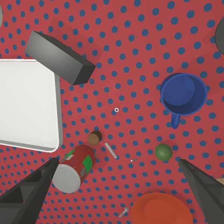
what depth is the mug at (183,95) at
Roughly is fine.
35 cm
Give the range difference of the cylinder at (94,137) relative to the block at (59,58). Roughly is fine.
8 cm
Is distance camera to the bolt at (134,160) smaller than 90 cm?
yes
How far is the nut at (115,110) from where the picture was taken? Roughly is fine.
39 cm
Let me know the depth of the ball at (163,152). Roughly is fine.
35 cm
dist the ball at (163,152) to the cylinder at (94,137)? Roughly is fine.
17 cm
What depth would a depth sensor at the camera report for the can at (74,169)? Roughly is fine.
35 cm
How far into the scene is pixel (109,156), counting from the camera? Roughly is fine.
44 cm
